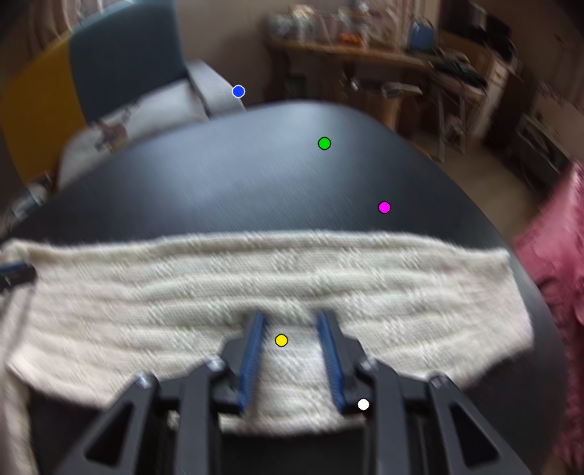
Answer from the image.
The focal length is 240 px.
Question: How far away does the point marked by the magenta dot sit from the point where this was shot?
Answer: 176 millimetres

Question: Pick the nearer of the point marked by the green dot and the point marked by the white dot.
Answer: the point marked by the white dot

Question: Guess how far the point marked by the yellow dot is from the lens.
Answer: 113 millimetres

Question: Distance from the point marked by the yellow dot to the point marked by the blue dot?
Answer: 1154 millimetres

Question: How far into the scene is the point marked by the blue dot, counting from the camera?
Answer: 963 millimetres

